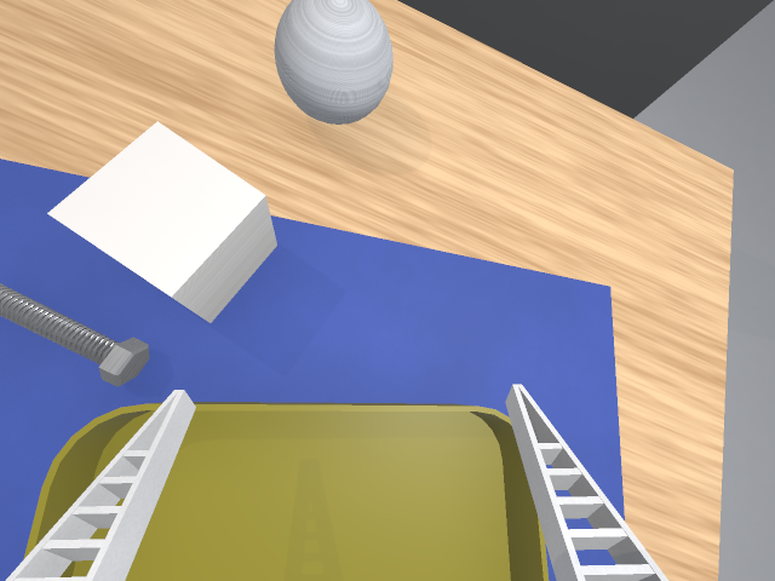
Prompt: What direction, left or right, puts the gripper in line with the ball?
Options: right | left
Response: left

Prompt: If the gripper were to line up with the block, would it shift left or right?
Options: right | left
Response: left

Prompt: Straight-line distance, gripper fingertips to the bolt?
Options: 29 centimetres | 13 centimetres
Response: 13 centimetres

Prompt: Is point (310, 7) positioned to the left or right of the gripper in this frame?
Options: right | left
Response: left

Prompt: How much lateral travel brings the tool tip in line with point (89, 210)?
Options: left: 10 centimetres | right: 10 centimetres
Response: left: 10 centimetres

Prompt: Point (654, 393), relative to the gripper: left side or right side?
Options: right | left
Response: right

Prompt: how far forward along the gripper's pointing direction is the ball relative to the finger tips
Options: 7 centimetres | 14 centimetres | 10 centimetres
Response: 14 centimetres

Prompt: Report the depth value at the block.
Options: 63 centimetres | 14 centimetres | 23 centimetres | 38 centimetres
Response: 14 centimetres

